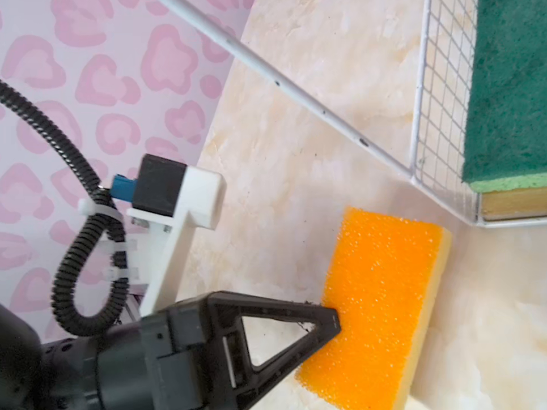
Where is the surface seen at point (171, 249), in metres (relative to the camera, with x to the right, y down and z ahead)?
(-0.054, 0.025, 0.221)

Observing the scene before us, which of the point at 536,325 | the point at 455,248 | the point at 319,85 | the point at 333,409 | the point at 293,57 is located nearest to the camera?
the point at 536,325

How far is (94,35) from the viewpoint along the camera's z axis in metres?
0.58

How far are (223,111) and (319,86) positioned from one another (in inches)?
7.84

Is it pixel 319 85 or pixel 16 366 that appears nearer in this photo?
pixel 16 366

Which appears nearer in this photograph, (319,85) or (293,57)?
(319,85)

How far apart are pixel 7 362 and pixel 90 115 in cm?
47.4

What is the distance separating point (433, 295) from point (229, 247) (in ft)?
0.96

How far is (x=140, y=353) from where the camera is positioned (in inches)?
8.21

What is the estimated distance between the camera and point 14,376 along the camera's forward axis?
0.609ft

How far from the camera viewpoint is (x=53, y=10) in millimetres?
555

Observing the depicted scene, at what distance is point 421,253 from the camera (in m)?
0.20

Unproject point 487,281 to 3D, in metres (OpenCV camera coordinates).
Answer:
(0.129, 0.043, 0.209)

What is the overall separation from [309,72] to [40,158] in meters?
0.39

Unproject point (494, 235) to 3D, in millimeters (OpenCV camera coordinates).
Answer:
(135, 17, 214)

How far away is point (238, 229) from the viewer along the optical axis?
0.45m

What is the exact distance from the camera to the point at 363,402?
0.667 feet

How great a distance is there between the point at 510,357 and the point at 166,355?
0.596 feet

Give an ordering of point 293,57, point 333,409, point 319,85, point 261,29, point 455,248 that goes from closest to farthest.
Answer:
1. point 455,248
2. point 333,409
3. point 319,85
4. point 293,57
5. point 261,29

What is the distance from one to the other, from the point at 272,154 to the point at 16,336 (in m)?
0.29

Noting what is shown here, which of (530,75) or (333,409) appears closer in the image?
(530,75)

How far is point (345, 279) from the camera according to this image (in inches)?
9.31

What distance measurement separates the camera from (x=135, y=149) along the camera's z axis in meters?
0.64
